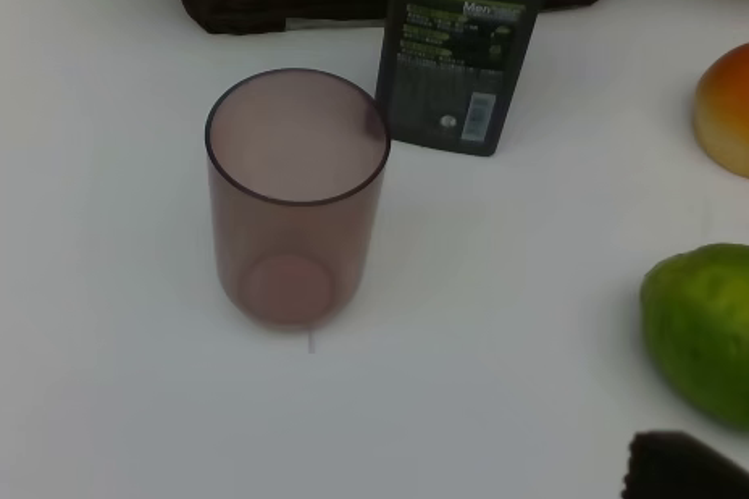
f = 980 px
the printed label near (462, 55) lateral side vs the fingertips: right
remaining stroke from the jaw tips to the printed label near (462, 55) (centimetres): 32.7
